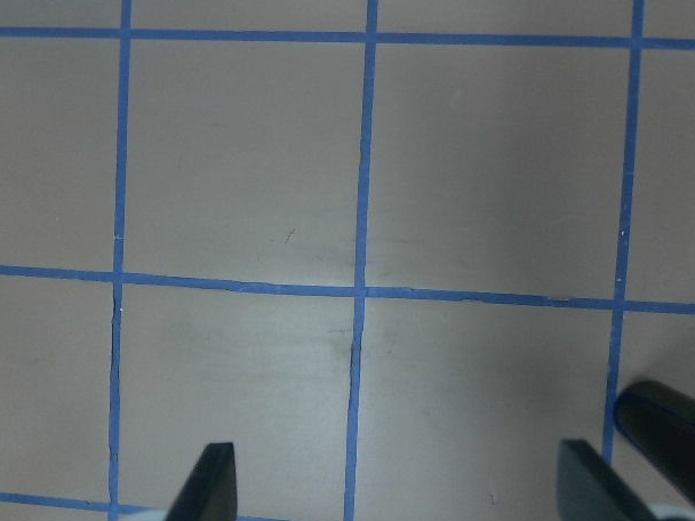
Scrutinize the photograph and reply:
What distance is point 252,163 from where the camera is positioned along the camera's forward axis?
51.1 cm

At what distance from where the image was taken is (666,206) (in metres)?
0.48

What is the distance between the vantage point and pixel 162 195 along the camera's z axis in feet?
1.71

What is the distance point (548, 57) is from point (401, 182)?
0.572 ft

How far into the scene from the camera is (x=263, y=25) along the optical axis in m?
0.50

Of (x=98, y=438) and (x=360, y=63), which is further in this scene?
(x=98, y=438)

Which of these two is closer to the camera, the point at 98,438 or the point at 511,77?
the point at 511,77

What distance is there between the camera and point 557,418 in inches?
19.59

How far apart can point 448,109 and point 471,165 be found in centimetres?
5.6

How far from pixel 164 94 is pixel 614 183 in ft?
1.42

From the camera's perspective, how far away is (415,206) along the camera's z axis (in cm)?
49.9

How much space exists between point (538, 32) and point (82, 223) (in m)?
0.47

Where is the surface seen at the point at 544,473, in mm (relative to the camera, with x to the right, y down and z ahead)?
(188, 203, 501)

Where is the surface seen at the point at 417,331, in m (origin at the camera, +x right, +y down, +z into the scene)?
(0.067, 0.068, 0.505)

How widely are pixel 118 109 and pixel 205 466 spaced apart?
1.566 feet

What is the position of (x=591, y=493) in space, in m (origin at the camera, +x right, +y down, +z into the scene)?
(0.058, 0.055, 0.124)

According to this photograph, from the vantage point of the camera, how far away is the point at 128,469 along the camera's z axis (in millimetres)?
538

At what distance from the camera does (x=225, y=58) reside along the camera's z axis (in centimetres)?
50.8

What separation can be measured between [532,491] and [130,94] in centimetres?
54.6

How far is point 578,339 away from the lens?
1.614ft

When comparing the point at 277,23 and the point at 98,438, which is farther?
the point at 98,438
